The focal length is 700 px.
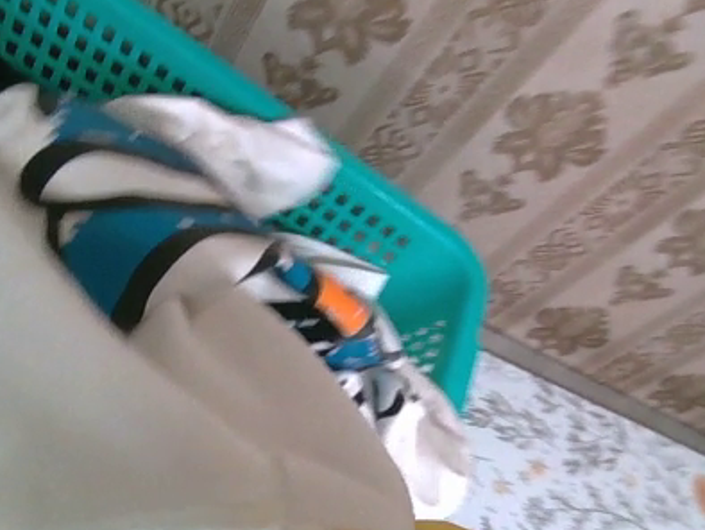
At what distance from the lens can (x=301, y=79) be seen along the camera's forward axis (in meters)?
0.415

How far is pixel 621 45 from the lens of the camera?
36.3cm

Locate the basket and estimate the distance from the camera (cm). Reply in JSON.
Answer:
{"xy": [405, 255], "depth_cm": 41.0}

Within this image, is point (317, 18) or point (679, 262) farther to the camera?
point (679, 262)

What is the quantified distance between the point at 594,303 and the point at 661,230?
8.7 cm

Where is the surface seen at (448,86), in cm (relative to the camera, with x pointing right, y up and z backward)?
(5.5, 10.1, -40.1)

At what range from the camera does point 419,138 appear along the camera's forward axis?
1.417 feet

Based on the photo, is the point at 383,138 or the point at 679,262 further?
the point at 679,262

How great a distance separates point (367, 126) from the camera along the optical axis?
0.432 metres

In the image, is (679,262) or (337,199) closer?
(337,199)

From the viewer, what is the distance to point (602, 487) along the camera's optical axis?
1.668ft

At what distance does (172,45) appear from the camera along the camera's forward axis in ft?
1.210

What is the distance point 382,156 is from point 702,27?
0.195 meters

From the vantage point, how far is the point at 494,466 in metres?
0.468

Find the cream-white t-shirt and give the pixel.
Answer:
[29, 389]

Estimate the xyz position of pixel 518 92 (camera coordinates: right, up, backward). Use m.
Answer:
(0.094, 0.098, -0.395)

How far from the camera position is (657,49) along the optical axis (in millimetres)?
361

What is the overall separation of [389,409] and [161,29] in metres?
0.229

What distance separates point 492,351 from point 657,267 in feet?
0.444
